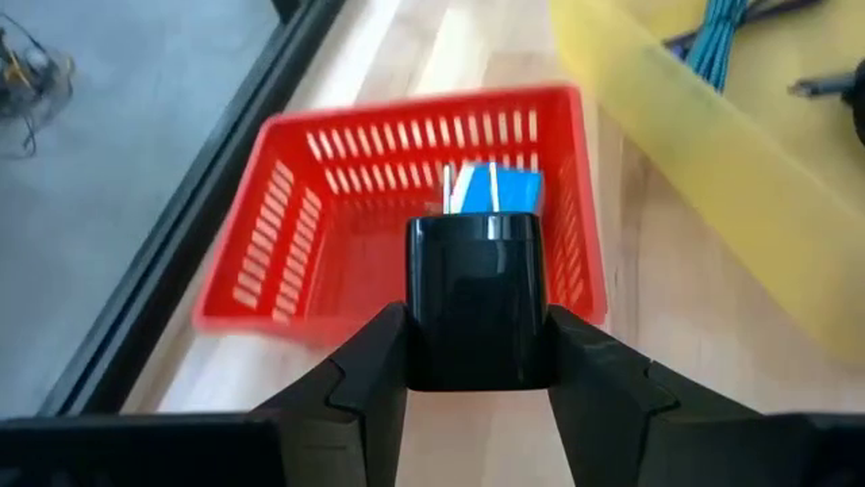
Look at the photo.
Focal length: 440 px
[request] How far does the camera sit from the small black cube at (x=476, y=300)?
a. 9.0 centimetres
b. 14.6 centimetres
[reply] a
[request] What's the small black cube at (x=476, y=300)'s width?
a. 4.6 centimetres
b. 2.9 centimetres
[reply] b
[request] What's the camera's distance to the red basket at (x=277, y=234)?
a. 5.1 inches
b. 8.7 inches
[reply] b
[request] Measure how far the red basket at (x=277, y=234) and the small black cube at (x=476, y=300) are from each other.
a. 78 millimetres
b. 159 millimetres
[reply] b
